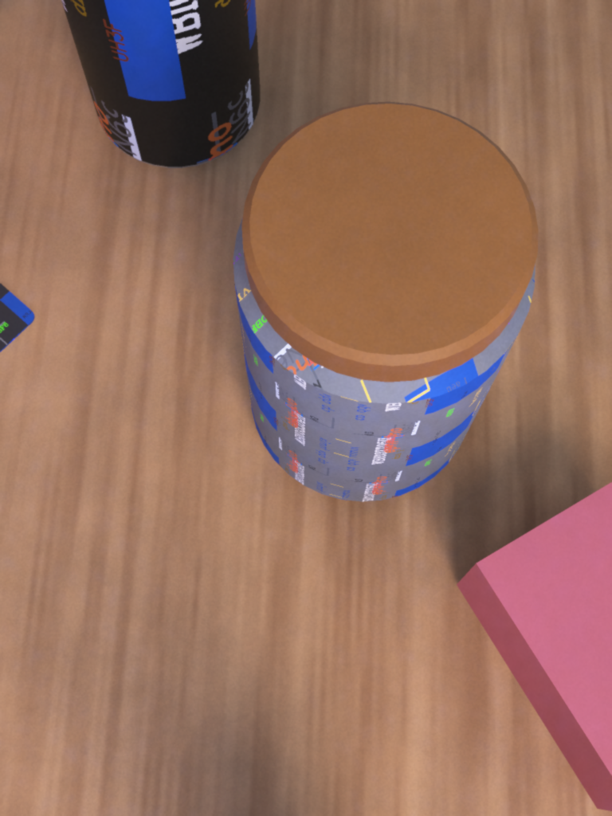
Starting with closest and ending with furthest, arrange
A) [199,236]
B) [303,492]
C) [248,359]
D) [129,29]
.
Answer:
[248,359] → [129,29] → [303,492] → [199,236]

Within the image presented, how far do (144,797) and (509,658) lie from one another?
12.7 cm

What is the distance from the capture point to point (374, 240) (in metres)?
0.249

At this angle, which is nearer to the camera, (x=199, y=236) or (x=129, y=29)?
(x=129, y=29)

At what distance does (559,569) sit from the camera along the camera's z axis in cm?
31.3

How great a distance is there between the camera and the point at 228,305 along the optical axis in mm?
386

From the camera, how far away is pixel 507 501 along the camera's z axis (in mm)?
362

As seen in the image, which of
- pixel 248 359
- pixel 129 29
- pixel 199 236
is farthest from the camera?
pixel 199 236

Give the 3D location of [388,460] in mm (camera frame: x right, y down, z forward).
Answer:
(25, 16, 308)

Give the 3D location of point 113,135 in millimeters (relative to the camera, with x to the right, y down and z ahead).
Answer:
(-74, -105, 395)

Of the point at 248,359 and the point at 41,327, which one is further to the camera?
the point at 41,327

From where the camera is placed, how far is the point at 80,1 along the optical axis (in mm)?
322

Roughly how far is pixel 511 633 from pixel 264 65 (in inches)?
9.78

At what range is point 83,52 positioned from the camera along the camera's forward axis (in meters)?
0.355

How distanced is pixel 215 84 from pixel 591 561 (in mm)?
206

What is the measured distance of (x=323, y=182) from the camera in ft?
0.835

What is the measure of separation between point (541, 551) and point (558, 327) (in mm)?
104

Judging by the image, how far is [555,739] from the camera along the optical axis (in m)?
0.334

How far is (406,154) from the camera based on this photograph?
0.844 ft

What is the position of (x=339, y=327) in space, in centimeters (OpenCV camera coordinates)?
(0.8, -1.9, 24.2)

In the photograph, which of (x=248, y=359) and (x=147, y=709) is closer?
(x=248, y=359)

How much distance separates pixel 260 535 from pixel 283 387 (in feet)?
0.316

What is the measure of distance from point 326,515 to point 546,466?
0.266 feet
